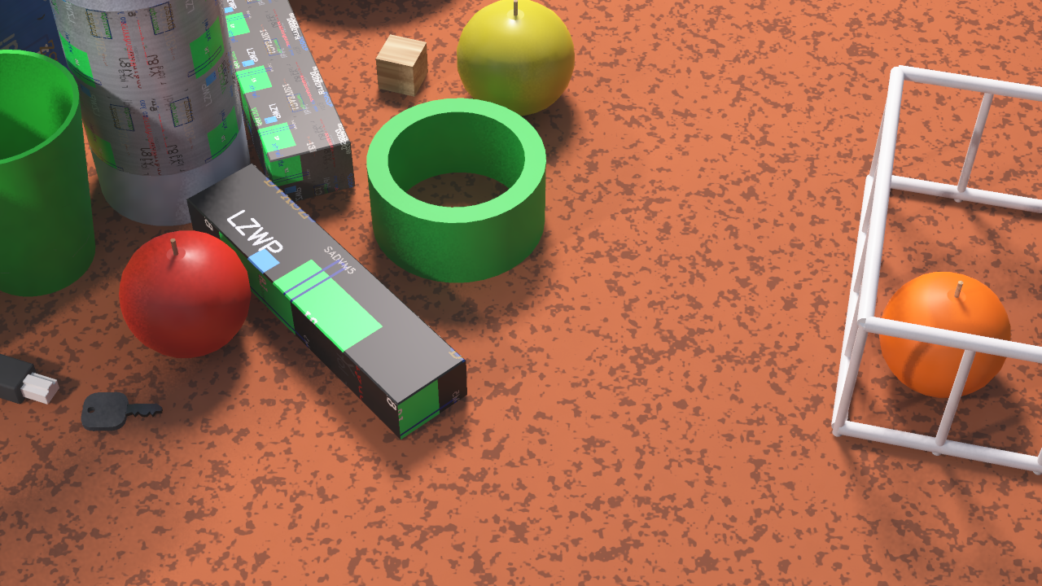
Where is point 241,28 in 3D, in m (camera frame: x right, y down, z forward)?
(-0.170, -0.162, 0.977)

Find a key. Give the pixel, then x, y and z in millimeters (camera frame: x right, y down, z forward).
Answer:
[112,411], at (-210, 61, 826)

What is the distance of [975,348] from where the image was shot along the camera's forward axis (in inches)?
29.38

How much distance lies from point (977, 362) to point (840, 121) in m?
0.23

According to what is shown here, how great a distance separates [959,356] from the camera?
795mm

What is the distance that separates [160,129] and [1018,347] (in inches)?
17.92

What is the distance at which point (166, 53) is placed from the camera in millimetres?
828

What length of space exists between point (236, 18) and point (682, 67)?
0.28 meters

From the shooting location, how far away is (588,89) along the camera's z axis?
99.6 cm

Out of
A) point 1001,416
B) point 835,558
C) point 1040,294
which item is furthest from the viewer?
point 1040,294

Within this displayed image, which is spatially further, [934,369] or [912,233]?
[912,233]

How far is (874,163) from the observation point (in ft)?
3.04

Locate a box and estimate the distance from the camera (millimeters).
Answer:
(332,302), 840 millimeters

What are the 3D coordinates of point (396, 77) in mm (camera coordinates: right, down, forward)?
(-77, -132, 984)

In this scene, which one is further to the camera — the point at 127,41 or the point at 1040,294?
the point at 1040,294

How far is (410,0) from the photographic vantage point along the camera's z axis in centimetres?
105.4

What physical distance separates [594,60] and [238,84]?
22.4 cm

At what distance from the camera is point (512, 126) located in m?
0.90

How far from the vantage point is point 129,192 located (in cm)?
90.2
